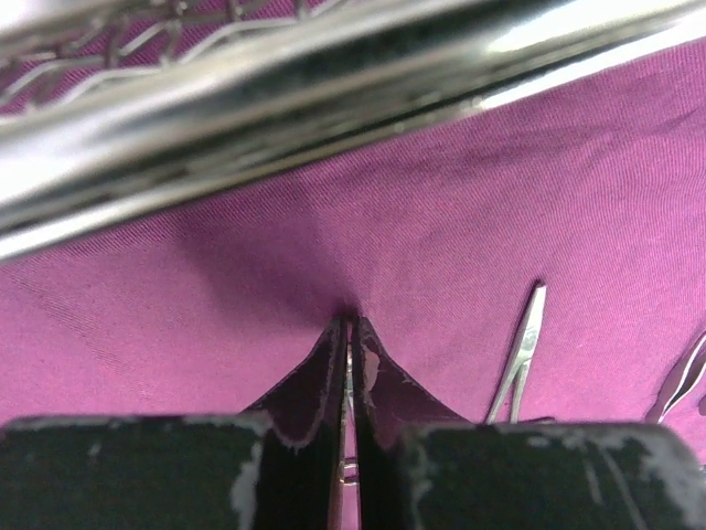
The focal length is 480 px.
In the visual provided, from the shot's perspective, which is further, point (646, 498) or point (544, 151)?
point (544, 151)

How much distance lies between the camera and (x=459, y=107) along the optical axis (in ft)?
0.32

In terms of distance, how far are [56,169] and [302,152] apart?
0.05 meters

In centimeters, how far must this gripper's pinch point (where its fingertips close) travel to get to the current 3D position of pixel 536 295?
6.1

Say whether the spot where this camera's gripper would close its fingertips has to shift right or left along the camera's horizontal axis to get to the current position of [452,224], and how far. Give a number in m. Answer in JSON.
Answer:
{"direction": "right", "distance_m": 0.027}

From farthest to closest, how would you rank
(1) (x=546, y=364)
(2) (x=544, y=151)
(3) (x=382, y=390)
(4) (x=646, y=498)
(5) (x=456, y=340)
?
(1) (x=546, y=364) > (5) (x=456, y=340) > (2) (x=544, y=151) > (3) (x=382, y=390) > (4) (x=646, y=498)

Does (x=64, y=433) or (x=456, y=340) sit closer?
(x=64, y=433)

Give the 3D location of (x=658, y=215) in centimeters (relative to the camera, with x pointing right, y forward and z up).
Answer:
(8.9, 13.7, 1.4)

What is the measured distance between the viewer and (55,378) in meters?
0.14

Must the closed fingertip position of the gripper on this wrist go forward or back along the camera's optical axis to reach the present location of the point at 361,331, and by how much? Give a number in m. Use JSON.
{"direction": "back", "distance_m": 0.024}

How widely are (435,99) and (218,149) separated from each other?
0.145ft

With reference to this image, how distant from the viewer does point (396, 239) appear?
4.97 inches

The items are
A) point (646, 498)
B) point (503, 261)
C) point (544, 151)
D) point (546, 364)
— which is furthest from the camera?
point (546, 364)

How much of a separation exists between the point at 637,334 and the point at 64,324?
198mm

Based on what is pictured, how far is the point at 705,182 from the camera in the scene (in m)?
0.13

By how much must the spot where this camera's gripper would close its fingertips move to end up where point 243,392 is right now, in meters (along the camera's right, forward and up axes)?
(-0.037, 0.019, -0.026)

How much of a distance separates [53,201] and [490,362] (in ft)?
0.50

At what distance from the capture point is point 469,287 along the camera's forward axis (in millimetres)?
146

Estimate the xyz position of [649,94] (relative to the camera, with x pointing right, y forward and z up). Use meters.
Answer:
(0.066, 0.105, 0.038)

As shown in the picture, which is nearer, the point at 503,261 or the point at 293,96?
the point at 293,96

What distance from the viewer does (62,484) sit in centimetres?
3.1

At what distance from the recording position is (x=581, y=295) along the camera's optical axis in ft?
0.53

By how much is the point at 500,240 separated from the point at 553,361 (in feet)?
0.27

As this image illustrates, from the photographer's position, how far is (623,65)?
9.9 cm

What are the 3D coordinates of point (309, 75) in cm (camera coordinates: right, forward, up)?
(-0.8, 8.8, 3.5)

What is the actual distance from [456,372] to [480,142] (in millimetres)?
104

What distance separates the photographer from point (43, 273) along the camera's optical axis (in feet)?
0.38
